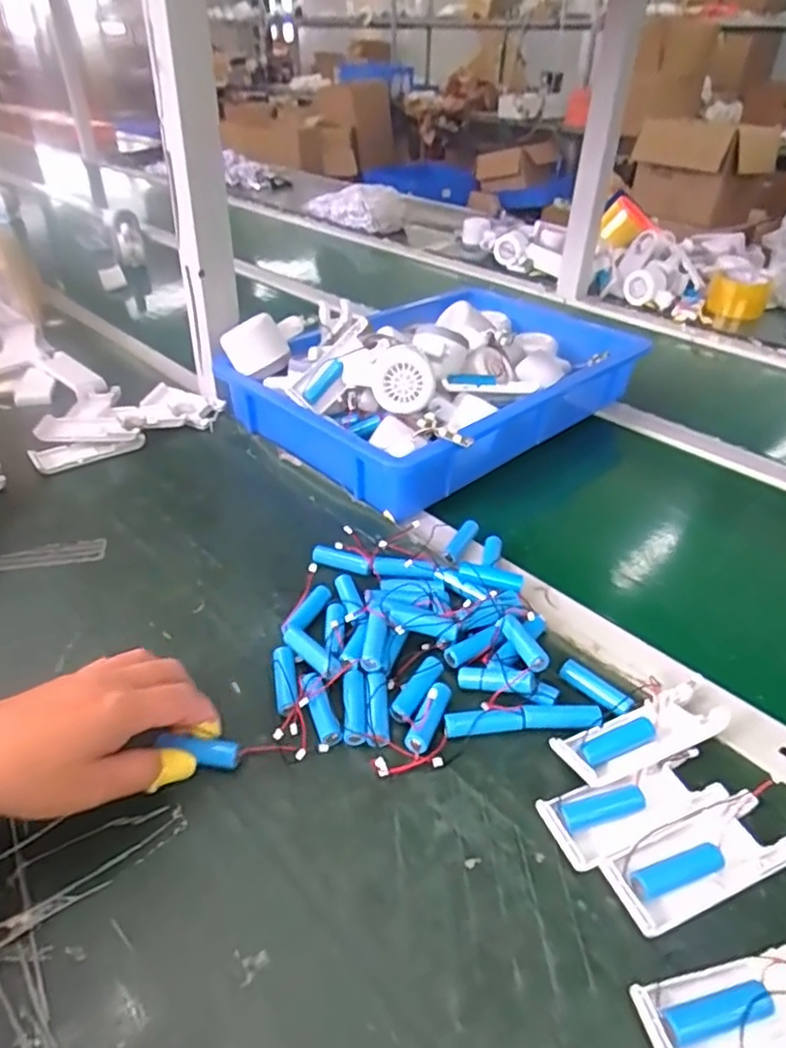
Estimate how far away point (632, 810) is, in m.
0.36
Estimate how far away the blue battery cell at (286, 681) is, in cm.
42.4
